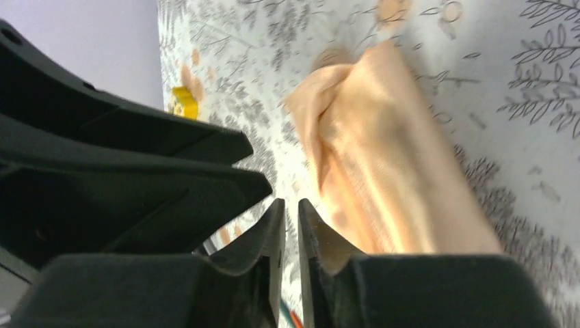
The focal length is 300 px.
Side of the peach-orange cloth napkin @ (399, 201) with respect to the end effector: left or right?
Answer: Right.
